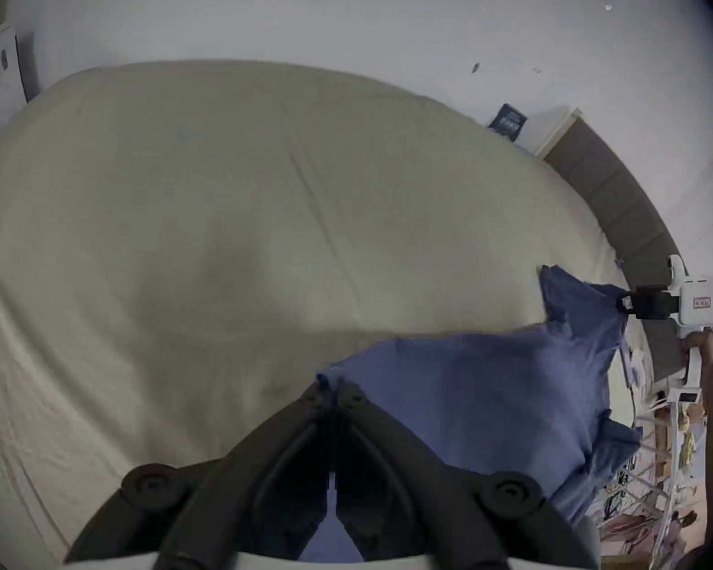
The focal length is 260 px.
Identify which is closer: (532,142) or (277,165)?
(277,165)

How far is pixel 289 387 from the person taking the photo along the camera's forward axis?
0.179 m

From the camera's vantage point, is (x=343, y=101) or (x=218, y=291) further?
(x=343, y=101)

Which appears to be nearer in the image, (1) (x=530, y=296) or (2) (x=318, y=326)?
(2) (x=318, y=326)

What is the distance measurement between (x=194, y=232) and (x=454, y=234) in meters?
0.316

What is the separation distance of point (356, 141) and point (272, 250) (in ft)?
0.852

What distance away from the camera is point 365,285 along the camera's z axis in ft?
0.805

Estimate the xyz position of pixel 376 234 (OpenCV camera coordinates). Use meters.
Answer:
(0.022, -0.056, 0.281)

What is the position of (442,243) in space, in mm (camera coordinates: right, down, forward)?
(112, -53, 318)

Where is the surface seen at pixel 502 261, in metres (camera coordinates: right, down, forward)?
(0.223, -0.034, 0.354)

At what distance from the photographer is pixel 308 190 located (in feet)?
0.911

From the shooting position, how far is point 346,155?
0.340 metres

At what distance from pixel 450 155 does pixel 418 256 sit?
33.0cm

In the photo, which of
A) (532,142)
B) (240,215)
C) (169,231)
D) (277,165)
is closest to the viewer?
(169,231)

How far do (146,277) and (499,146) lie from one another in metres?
0.971

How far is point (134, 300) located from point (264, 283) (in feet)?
0.378

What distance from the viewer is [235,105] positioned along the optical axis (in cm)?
32.8

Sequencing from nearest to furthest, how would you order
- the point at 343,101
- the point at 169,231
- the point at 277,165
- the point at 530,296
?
1. the point at 169,231
2. the point at 277,165
3. the point at 530,296
4. the point at 343,101

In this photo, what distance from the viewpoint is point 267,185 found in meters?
0.261

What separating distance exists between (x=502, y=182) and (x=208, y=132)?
605 millimetres

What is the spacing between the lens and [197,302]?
0.589ft

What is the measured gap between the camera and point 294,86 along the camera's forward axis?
432 mm

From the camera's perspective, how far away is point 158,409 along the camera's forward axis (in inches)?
5.24
